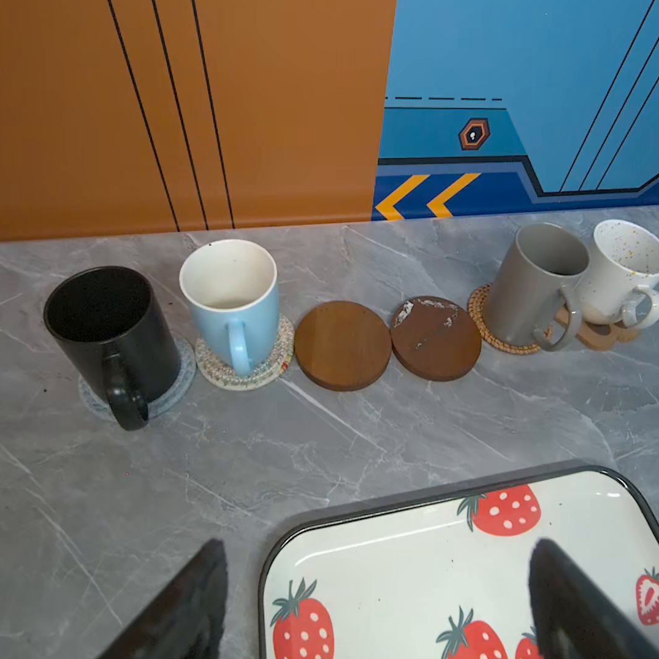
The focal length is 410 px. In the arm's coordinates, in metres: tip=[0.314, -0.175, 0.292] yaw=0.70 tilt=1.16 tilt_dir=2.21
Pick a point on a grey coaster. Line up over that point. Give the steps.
Grey coaster: pixel (176, 392)
Going straight down, the gripper lands at: (323, 658)
Error right in the image ≈ -0.160 m
Error up in the image ≈ 0.196 m
Image right, in the arm's axes = (cos(yaw), sin(yaw)) = (cos(0.70), sin(0.70)) = (0.765, 0.644)
Image up, in the arm's axes = (-sin(yaw), cos(yaw)) = (-0.644, 0.765)
Move = error right × image right + error up × image up = -0.160 × (0.765, 0.644) + 0.196 × (-0.644, 0.765) = (-0.249, 0.047) m
Goal = tip + move = (0.314, -0.175) + (-0.249, 0.047) = (0.065, -0.128) m
Distance to move = √((-0.249)² + 0.047²) = 0.253 m
Already lined up (within 0.02 m)? 0.253 ≥ 0.02, so no
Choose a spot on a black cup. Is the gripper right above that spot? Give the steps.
Black cup: pixel (102, 312)
Going straight down, the gripper lands at: (323, 658)
Error right in the image ≈ -0.225 m
Error up in the image ≈ 0.235 m
Image right, in the arm's axes = (cos(yaw), sin(yaw)) = (cos(0.70), sin(0.70)) = (0.765, 0.644)
Image up, in the arm's axes = (-sin(yaw), cos(yaw)) = (-0.644, 0.765)
Move = error right × image right + error up × image up = -0.225 × (0.765, 0.644) + 0.235 × (-0.644, 0.765) = (-0.323, 0.035) m
Goal = tip + move = (0.314, -0.175) + (-0.323, 0.035) = (-0.009, -0.140) m
Distance to move = √((-0.323)² + 0.035²) = 0.325 m
Lined up (within 0.02 m)? 0.325 ≥ 0.02, so no
